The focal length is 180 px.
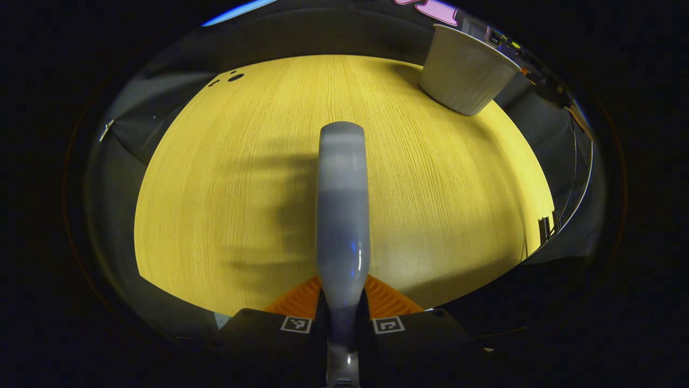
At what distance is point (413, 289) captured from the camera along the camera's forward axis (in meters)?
0.156

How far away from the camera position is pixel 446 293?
15.5 cm

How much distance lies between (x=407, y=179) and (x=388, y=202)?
42 mm

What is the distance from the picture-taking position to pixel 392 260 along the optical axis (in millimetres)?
166

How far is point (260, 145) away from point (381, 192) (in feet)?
0.537

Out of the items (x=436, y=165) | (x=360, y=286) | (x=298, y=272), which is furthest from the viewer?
(x=436, y=165)

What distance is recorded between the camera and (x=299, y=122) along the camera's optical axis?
210mm

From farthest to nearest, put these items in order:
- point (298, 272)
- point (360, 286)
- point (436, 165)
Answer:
point (436, 165)
point (298, 272)
point (360, 286)

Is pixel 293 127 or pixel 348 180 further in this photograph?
pixel 293 127

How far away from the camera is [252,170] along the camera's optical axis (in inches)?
7.21

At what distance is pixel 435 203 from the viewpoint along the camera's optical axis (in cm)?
19.1

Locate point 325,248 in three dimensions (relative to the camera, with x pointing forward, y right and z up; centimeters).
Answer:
(9.6, -1.1, -3.4)

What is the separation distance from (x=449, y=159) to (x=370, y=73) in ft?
0.882

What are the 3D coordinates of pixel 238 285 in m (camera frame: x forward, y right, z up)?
(0.140, -0.116, -0.111)

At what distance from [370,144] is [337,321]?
0.212 metres

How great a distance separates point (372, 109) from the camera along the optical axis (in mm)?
232

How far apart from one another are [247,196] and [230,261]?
87 millimetres

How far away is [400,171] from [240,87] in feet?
1.223

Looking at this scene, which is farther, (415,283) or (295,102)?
(295,102)

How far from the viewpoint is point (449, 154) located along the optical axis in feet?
0.719

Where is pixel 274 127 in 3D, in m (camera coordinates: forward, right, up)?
(0.203, -0.095, 0.107)

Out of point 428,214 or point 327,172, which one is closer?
point 327,172

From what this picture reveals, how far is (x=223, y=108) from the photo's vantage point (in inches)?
8.57
